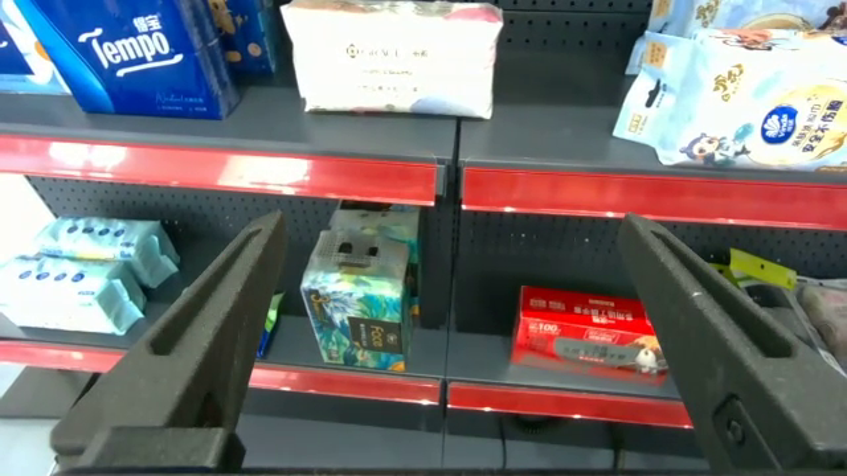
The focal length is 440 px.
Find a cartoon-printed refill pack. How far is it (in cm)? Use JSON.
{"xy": [733, 105], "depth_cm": 35.6}
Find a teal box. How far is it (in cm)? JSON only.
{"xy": [354, 291], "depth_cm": 55.7}
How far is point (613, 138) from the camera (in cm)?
43.9
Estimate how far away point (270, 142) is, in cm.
41.3
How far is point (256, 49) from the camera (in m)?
0.526
